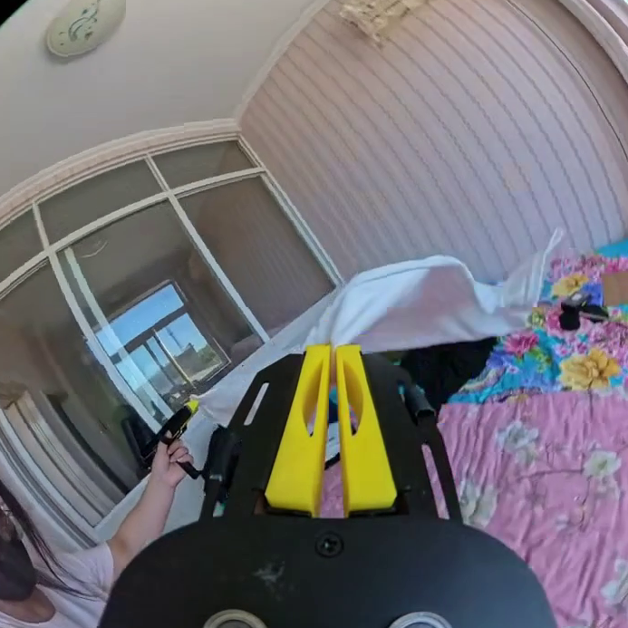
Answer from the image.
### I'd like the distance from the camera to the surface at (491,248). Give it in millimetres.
1333

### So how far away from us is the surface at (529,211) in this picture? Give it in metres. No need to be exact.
1.06

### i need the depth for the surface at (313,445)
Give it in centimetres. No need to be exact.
7

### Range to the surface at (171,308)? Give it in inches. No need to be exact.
59

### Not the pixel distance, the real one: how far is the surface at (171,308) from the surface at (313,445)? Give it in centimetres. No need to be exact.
171

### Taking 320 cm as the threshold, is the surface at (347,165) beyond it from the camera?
no

